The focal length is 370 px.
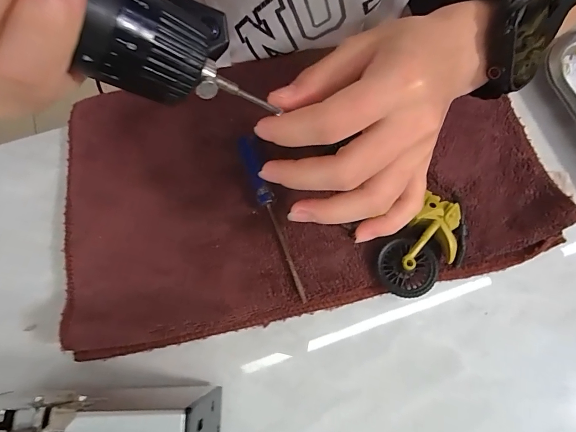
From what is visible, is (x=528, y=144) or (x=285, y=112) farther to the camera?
(x=528, y=144)

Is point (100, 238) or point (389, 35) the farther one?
point (100, 238)

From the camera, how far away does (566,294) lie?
0.835ft

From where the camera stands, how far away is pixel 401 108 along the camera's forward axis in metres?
0.16

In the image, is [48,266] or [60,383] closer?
[60,383]

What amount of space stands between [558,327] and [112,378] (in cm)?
29.0

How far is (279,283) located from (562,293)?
19.4cm

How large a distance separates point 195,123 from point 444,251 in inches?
7.99

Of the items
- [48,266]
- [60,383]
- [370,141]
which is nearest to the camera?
[370,141]

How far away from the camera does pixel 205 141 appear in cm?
28.4

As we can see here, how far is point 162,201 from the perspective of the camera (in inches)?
10.49

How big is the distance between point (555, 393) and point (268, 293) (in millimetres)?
190

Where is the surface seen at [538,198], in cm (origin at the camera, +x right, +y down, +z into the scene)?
(17.3, -1.3, 25.4)

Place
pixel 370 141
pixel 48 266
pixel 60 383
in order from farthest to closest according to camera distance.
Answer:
pixel 48 266, pixel 60 383, pixel 370 141

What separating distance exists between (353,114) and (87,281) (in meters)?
0.20

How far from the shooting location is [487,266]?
0.819ft

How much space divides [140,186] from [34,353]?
0.12 m

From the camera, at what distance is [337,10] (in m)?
0.25

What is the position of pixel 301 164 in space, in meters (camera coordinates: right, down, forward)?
(0.007, -0.025, 0.176)

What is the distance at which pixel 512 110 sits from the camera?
0.28 metres

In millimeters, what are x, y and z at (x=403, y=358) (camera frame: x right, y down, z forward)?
(74, 91, 244)

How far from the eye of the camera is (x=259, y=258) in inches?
9.81

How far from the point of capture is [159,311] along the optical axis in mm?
234
